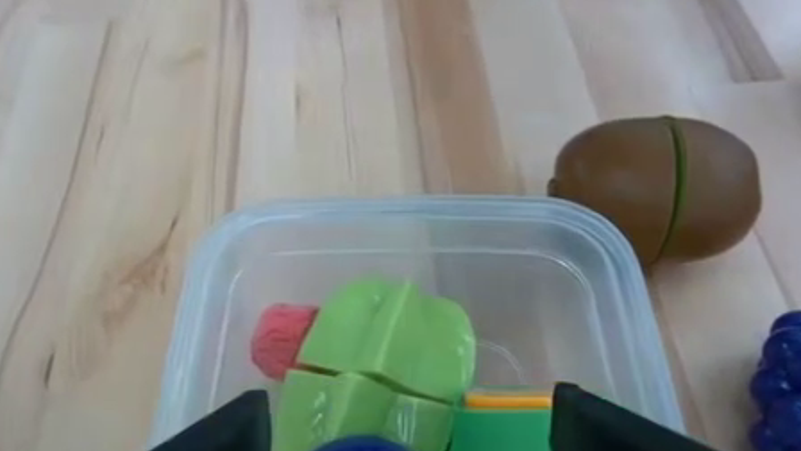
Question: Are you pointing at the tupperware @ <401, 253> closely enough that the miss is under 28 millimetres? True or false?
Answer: True.

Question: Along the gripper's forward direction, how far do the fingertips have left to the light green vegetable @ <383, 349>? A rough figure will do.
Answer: 45 millimetres.

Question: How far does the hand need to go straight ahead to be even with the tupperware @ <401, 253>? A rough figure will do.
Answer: 72 millimetres.

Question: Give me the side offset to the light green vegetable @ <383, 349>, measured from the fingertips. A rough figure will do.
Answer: 2 millimetres to the left.

